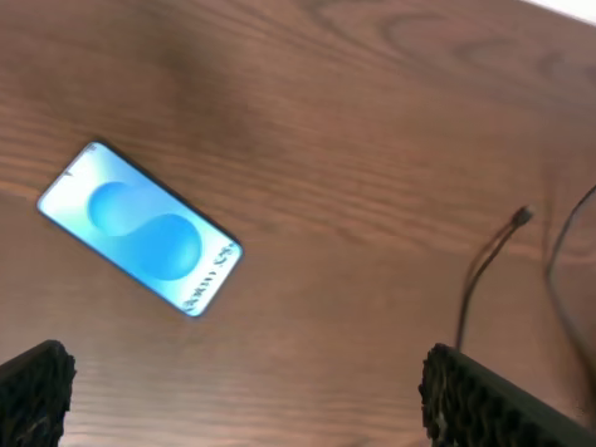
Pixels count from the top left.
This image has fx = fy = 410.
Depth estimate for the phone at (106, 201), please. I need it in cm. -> Approximately 32.8 cm.
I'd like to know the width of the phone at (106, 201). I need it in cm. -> Close to 7.5 cm.
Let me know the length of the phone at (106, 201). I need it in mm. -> Roughly 155 mm at its longest.
